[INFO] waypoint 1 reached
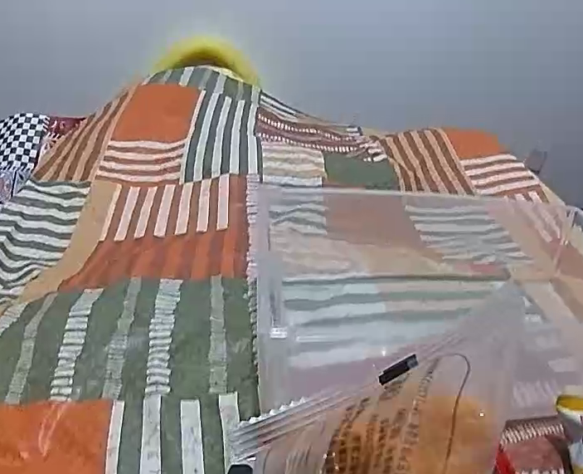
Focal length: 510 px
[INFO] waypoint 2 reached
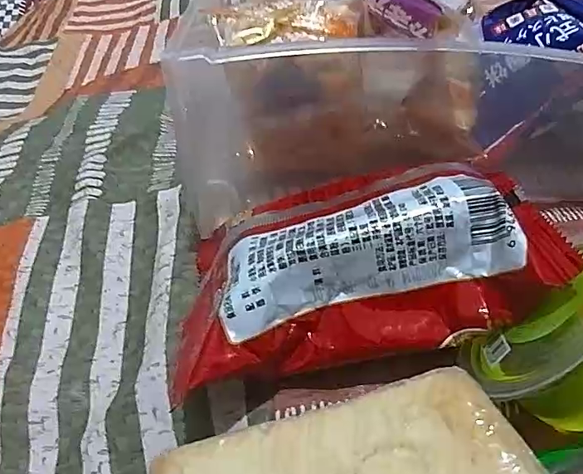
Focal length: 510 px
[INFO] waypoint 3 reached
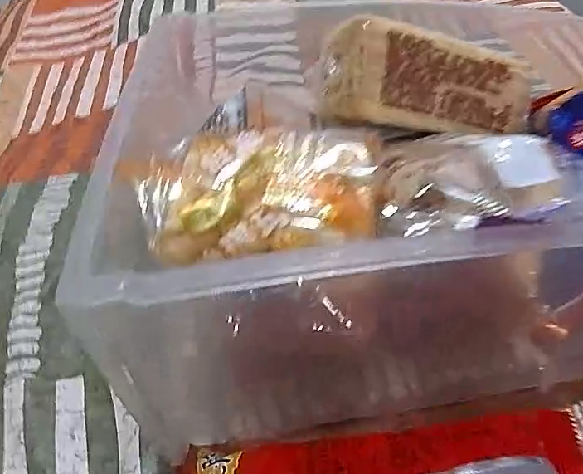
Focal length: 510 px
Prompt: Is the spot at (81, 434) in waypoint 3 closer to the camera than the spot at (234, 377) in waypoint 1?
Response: yes

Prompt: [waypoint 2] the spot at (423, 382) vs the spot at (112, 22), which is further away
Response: the spot at (112, 22)

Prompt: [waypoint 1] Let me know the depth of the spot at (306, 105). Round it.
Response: approximately 5 feet

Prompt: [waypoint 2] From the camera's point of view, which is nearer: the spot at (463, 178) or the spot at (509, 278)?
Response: the spot at (509, 278)

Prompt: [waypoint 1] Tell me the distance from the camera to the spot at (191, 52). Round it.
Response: approximately 5 feet

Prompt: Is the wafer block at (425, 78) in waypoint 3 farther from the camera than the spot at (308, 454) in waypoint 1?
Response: yes

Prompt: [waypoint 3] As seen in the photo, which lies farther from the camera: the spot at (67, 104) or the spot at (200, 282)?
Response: the spot at (67, 104)

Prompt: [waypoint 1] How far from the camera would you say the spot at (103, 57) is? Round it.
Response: approximately 5 feet

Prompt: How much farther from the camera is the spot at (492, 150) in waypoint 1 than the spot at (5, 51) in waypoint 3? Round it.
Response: 1 foot

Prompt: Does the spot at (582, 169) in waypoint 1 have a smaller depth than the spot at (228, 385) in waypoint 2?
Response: no

